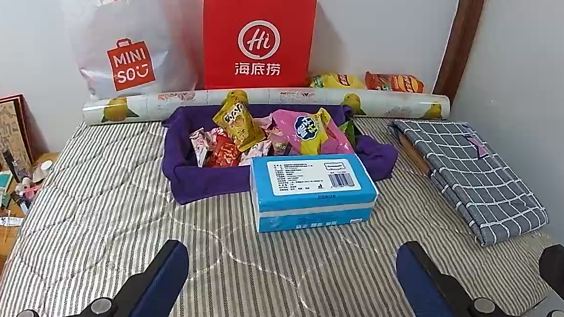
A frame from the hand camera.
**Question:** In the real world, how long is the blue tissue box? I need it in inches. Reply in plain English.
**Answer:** Roughly 6.3 inches at its longest.

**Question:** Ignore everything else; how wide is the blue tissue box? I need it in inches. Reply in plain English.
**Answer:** Probably around 3.8 inches.

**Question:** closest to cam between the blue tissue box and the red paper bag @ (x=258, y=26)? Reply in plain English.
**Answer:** The blue tissue box is in front.

